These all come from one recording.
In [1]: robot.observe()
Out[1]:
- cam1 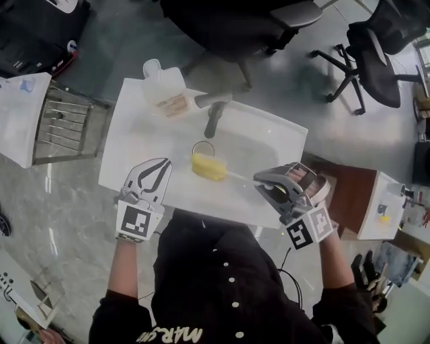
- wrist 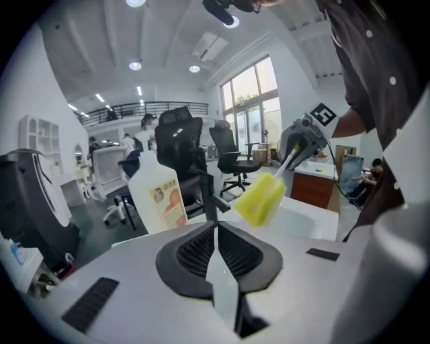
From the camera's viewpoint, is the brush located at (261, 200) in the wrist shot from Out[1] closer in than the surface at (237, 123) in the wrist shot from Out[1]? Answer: yes
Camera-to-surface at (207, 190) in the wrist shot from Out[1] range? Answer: From where the picture was taken, the surface at (207, 190) in the wrist shot from Out[1] is about 29 centimeters away.
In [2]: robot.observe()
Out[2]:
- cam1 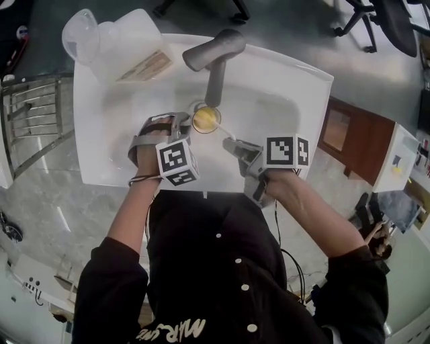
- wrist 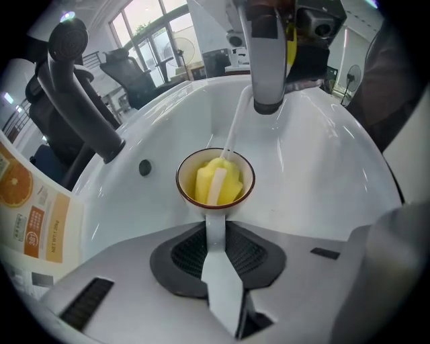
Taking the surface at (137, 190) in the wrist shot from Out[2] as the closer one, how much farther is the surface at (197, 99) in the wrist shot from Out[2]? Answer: The front-to-back separation from the surface at (137, 190) in the wrist shot from Out[2] back to the surface at (197, 99) in the wrist shot from Out[2] is 9 centimeters.
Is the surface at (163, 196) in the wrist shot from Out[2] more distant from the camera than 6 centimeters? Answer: yes
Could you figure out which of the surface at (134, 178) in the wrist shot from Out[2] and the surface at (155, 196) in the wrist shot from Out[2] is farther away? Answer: When the surface at (134, 178) in the wrist shot from Out[2] and the surface at (155, 196) in the wrist shot from Out[2] are compared by camera distance, the farther is the surface at (155, 196) in the wrist shot from Out[2].
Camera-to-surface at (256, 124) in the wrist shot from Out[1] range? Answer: The distance from the camera to the surface at (256, 124) in the wrist shot from Out[1] is 424 centimeters.
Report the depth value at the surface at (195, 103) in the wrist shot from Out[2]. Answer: The distance from the camera to the surface at (195, 103) in the wrist shot from Out[2] is 19 centimeters.
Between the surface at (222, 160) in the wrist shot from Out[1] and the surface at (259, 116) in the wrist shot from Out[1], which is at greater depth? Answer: Between the surface at (222, 160) in the wrist shot from Out[1] and the surface at (259, 116) in the wrist shot from Out[1], the more distant from the lens is the surface at (259, 116) in the wrist shot from Out[1].
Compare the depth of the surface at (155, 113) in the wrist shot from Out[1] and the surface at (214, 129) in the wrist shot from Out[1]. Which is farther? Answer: Given the surface at (155, 113) in the wrist shot from Out[1] and the surface at (214, 129) in the wrist shot from Out[1], the farther one from the lens is the surface at (155, 113) in the wrist shot from Out[1].
